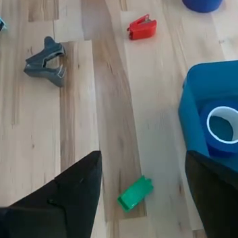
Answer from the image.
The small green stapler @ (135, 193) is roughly 2 cm across.
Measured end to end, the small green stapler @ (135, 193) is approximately 4 cm.
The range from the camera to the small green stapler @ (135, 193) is 22 cm.
